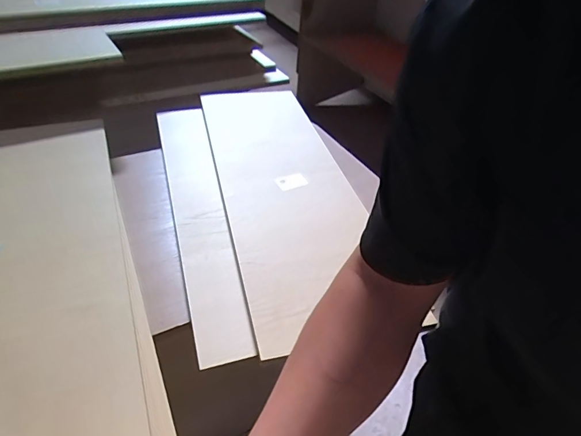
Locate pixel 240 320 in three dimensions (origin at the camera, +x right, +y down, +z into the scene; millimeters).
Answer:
(-73, 152, 593)

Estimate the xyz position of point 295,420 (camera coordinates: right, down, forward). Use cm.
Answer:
(0.4, 16.2, 32.2)

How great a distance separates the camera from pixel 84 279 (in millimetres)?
561

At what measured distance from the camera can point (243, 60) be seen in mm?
1179

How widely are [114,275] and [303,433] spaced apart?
15.15 inches

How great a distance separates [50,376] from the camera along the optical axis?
459 millimetres

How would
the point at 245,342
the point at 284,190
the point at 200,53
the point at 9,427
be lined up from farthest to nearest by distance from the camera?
the point at 200,53 > the point at 284,190 > the point at 245,342 > the point at 9,427

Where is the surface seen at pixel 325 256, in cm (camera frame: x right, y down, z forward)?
(6.0, 6.5, 68.2)

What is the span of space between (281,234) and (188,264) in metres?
0.17

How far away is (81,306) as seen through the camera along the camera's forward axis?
52.6cm

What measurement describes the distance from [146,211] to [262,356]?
1.250 ft

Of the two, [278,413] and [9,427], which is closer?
[278,413]

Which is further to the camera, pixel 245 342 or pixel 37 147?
pixel 37 147

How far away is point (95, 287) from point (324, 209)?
0.41 metres

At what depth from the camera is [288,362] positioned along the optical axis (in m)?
0.37

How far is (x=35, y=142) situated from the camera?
77.7 centimetres

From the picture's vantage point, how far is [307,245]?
70.1 centimetres

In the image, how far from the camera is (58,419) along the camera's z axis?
42.7 centimetres

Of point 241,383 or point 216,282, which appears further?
point 241,383

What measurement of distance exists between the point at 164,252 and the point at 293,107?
534mm

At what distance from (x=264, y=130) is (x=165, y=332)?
21.66 inches

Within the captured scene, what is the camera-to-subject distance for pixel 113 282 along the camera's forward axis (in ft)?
1.89

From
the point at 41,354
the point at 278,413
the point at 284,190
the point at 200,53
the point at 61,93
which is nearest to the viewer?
the point at 278,413
